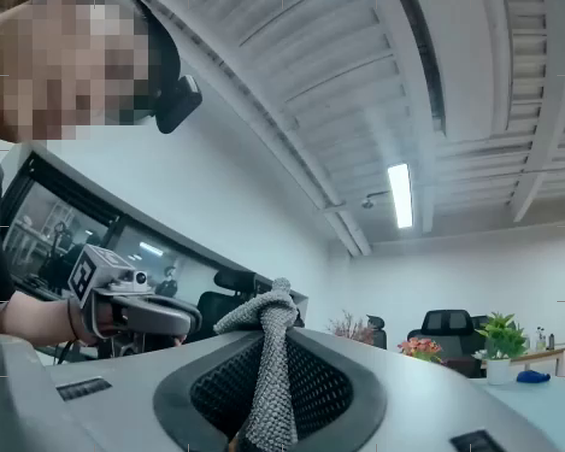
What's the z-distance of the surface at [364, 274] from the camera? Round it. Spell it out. Three hundred seventy-three centimetres
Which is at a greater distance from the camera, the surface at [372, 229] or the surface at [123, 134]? The surface at [372, 229]
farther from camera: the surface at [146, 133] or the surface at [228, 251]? The surface at [228, 251]
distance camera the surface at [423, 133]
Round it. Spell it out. One hundred seventy-four centimetres
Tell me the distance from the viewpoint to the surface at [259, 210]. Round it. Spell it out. Two hundred fifty-three centimetres
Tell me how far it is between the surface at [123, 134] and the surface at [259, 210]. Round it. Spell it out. One hundred eighty-one centimetres
